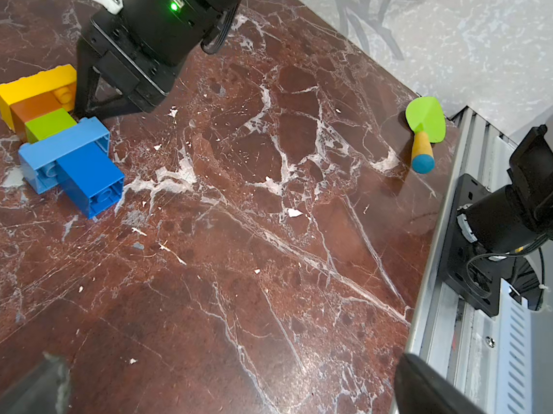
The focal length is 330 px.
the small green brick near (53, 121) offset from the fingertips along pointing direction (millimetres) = 186
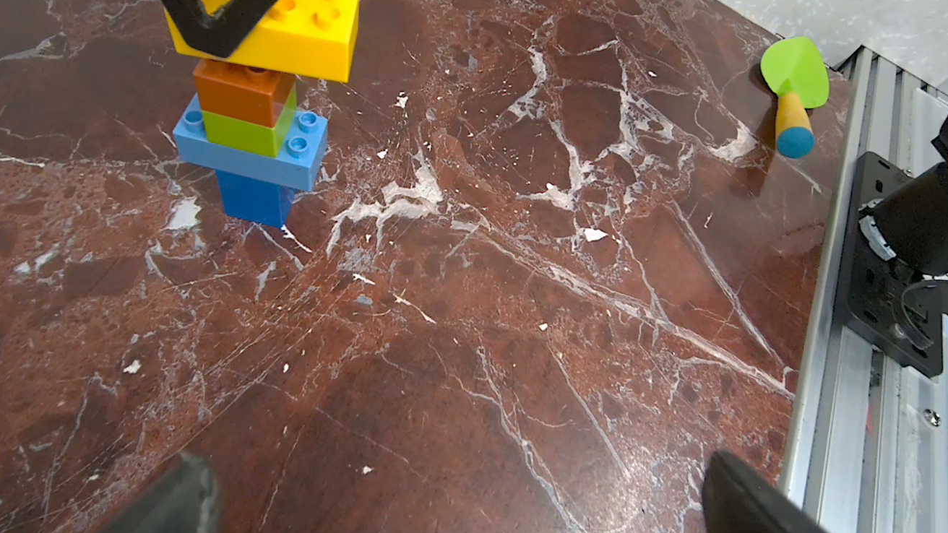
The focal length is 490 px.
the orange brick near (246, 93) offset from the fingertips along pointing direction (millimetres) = 137
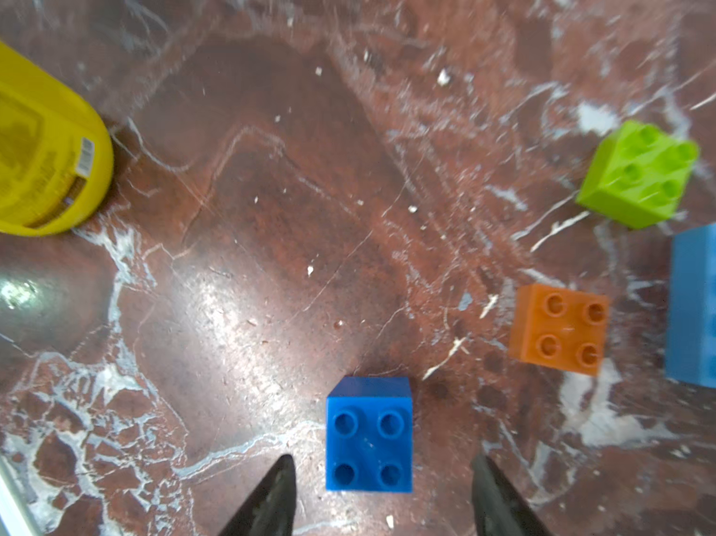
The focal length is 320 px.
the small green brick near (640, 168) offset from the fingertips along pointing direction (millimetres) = 78
